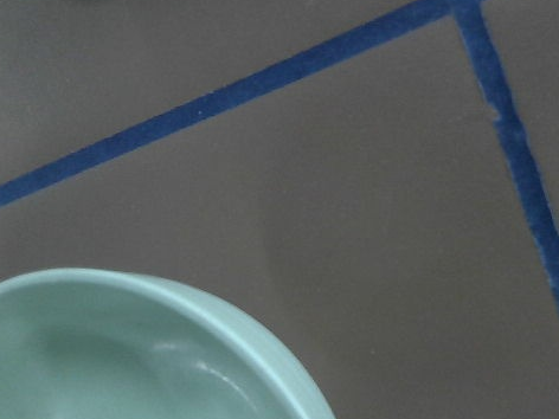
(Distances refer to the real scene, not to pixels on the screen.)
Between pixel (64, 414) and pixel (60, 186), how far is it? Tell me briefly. I get 10.9cm.
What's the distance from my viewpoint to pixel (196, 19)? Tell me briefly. The camera is 23.4cm from pixel (196, 19).
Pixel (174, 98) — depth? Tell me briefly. It's roughly 24.1cm from the lens.
